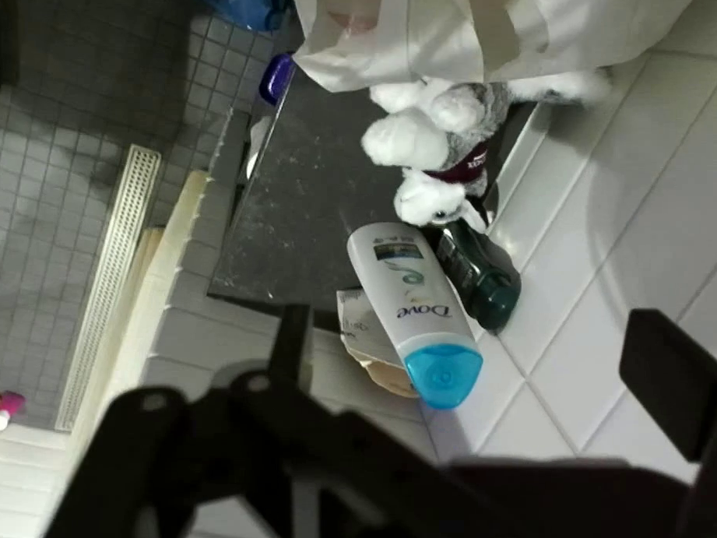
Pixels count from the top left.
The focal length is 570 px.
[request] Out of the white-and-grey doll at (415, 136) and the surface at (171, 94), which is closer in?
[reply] The white-and-grey doll at (415, 136).
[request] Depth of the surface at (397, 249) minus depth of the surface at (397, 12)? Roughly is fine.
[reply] Approx. 185 mm.
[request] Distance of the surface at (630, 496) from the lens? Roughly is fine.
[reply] Approx. 87 mm.
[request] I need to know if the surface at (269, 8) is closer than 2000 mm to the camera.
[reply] Yep.
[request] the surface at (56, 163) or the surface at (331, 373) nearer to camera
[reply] The surface at (331, 373).
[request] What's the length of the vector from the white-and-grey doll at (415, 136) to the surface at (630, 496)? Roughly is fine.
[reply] Approx. 358 mm.
